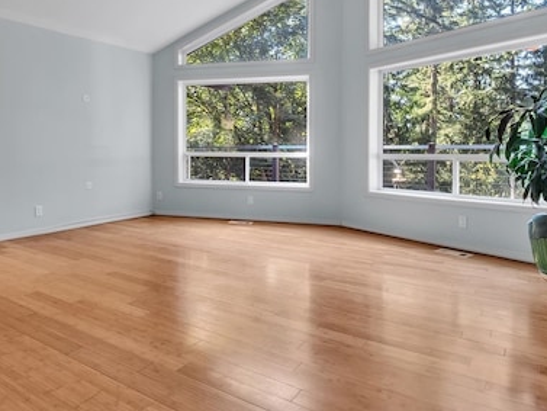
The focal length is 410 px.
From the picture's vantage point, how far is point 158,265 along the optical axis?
147 inches

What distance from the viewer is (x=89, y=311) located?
2.67 meters

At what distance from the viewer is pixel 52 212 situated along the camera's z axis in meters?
4.98

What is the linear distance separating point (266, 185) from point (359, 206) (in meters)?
1.30

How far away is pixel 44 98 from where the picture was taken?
4683 mm

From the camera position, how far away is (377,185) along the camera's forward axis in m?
5.29

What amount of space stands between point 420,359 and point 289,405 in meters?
0.79

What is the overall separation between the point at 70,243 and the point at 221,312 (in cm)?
261

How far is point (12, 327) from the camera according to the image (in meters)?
2.41

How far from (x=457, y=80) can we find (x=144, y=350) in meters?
4.05

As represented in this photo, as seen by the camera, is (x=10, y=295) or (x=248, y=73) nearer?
(x=10, y=295)

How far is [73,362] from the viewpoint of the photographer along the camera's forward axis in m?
2.06

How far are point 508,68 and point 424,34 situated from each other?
3.15 feet

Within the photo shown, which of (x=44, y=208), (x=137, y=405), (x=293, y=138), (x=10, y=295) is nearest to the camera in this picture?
(x=137, y=405)

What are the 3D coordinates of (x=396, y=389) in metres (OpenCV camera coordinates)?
(0.52, 0.78, 1.97)

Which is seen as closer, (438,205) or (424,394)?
(424,394)

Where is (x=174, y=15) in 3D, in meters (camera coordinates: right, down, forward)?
(-1.35, -2.59, 5.25)

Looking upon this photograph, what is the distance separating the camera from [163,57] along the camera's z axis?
604 centimetres

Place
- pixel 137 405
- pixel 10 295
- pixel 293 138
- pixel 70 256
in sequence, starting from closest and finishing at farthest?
pixel 137 405 < pixel 10 295 < pixel 70 256 < pixel 293 138

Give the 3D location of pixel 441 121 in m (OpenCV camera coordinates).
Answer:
(1.81, -0.94, 4.65)

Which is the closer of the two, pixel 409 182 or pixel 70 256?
pixel 70 256

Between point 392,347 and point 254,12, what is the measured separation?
488cm

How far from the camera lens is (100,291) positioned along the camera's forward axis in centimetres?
305
